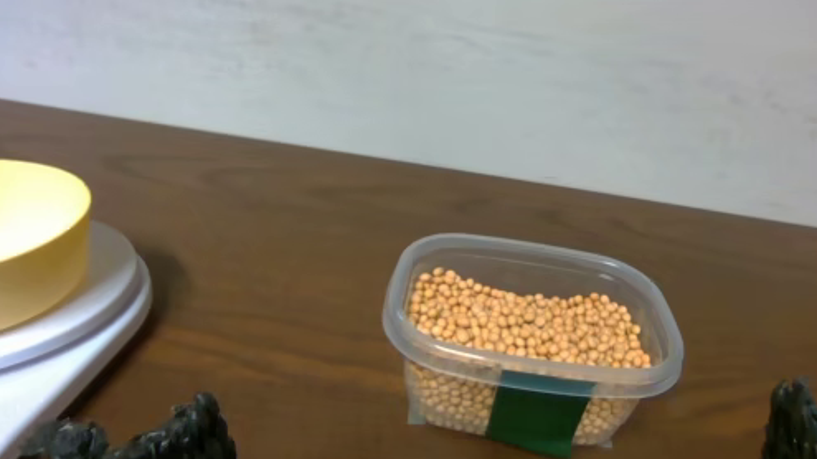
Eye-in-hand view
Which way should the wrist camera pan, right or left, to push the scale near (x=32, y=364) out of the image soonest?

Right.

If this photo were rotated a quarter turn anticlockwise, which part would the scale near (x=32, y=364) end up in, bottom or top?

Bottom.

